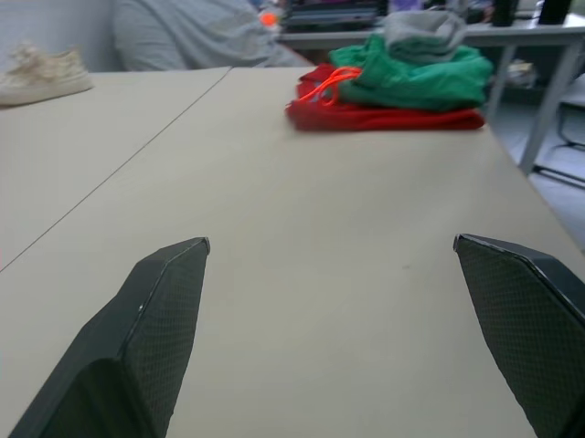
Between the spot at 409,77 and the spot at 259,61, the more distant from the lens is the spot at 259,61.
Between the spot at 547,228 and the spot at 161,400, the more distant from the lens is the spot at 547,228.
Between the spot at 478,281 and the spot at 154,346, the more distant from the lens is the spot at 478,281.
